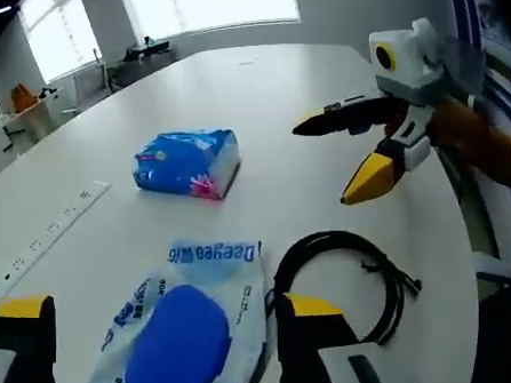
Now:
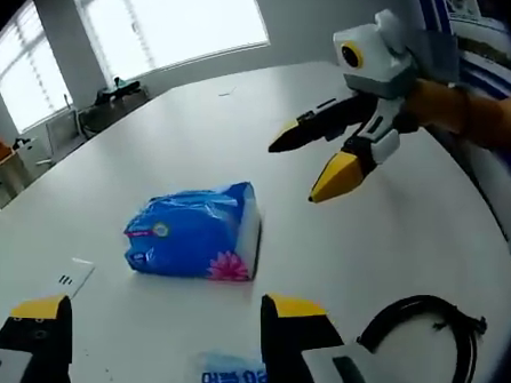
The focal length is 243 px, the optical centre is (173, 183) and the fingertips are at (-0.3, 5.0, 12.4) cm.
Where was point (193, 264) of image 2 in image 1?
[181, 183]
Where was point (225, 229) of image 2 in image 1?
[204, 157]
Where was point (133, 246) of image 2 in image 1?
[140, 167]
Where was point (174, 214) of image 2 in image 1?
[171, 144]
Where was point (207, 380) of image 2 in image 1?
[172, 254]
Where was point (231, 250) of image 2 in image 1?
[207, 173]
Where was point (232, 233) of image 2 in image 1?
[208, 160]
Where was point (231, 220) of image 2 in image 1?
[209, 151]
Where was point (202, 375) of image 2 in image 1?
[170, 251]
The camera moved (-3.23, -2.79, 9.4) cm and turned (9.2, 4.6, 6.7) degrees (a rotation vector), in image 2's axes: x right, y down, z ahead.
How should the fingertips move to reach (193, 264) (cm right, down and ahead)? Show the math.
Match in image 1: (181, 183)
Lens distortion: too large to triangulate
Depth ≈ 22.4 cm
Right of the camera ≈ 2.0 cm
Down from the camera ≈ 7.8 cm
Offset = (right, down, depth) − fingertips = (2.0, 7.8, 22.4) − (-0.3, 5.0, 12.4) = (2.3, 2.8, 10.0) cm
Between the fingers? no
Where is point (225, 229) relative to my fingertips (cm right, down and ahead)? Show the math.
Match in image 1: (204, 157)
Lens distortion: small
Without the rotation = (204, 157) rotated by (-9.2, -4.6, -6.7) degrees = (183, 194)
Shift in x = 183 − 225 = -42 px
Pixels from centre = 183 − 173 = 10 px
Depth = (focal length × move right − pixels from centre × move ahead) / shift = (243 × (-3.23) − 10 × 9.4) / (-42) = (-784.89 − 94) / (-42) = -878.89 / (-42) = 20.9 cm
Right of the camera ≈ 4.7 cm
Down from the camera ≈ 4.1 cm
Offset = (right, down, depth) − fingertips = (4.7, 4.1, 20.9) − (-0.3, 5.0, 12.4) = (5.0, -0.9, 8.5) cm
Between the fingers? no
